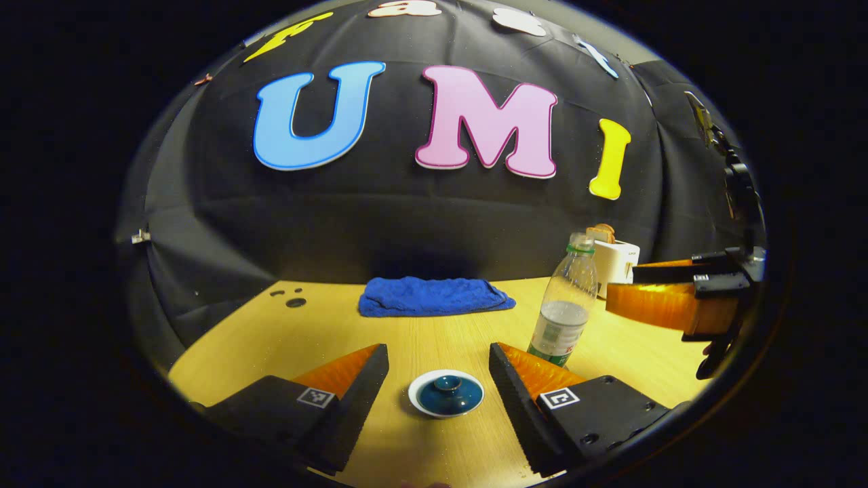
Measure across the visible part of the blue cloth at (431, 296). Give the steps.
True span ≈ 32.5 cm
Endpoints: (360, 297), (506, 295)
Apparent span = √((506 − 360)² + (297 − 295)²) = 146 px
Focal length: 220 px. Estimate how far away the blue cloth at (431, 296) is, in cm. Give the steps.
Depth = focal length × true span / apparent span = 220 × 32.5 / 146 = 49.0 cm
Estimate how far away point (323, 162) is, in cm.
38.4
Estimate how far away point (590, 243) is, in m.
0.182
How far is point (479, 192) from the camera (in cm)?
49.0
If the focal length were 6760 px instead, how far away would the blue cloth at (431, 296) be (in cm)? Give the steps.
Depth = focal length × true span / apparent span = 6760 × 32.5 / 146 = 1504.8 cm
